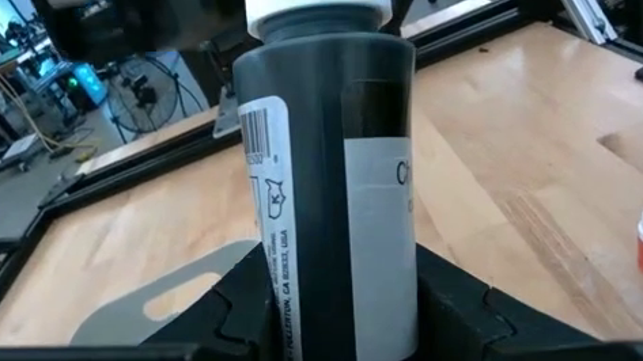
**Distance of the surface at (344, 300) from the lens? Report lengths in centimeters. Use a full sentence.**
The distance between the lens and the surface at (344, 300) is 7.5 centimeters.

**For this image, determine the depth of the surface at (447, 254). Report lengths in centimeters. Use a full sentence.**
The depth of the surface at (447, 254) is 32.3 centimeters.

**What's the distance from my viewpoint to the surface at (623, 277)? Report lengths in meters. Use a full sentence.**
In this image, the depth of the surface at (623, 277) is roughly 0.264 meters.

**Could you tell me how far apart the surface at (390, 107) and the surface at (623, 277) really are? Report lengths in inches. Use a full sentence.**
The surface at (623, 277) lies at a distance from the surface at (390, 107) of about 10.1 inches.

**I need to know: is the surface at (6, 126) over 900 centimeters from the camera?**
no

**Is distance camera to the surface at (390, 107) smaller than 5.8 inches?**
yes

